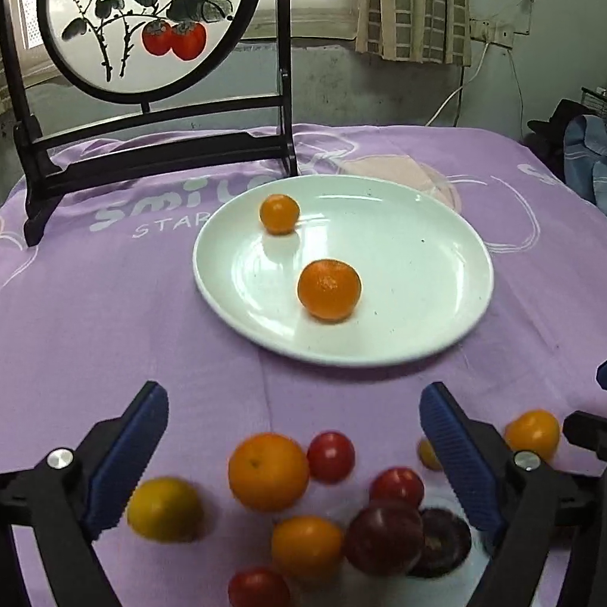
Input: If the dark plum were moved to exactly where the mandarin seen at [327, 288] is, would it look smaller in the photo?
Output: yes
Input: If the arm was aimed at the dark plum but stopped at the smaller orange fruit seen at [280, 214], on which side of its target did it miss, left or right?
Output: left
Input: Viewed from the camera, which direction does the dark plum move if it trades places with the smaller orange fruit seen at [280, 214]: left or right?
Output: left
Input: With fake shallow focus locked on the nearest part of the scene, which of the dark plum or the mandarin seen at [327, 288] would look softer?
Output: the mandarin
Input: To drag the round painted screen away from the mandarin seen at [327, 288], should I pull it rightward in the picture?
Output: no
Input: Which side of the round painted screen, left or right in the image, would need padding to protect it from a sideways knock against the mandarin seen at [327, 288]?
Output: right
